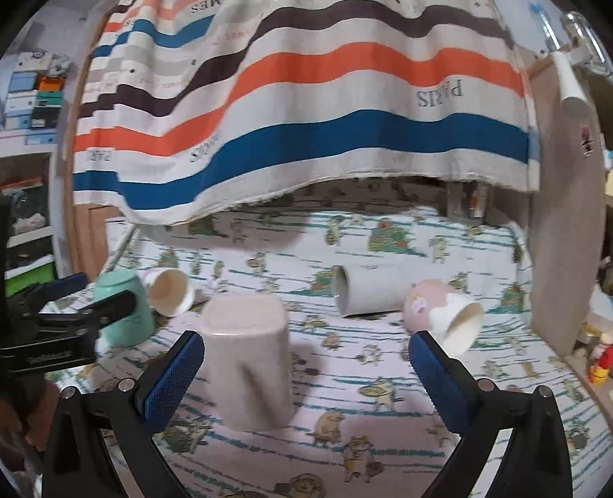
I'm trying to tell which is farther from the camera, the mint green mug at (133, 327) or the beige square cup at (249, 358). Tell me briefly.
The mint green mug, I'd say.

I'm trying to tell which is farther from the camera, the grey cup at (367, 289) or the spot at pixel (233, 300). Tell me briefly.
The grey cup at (367, 289), I'd say.

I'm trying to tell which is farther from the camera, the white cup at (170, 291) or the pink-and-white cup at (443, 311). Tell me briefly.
The white cup, I'd say.

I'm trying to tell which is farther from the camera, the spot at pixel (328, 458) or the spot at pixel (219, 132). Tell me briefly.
The spot at pixel (219, 132), I'd say.

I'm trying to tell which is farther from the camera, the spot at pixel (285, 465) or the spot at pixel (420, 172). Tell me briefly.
The spot at pixel (420, 172), I'd say.

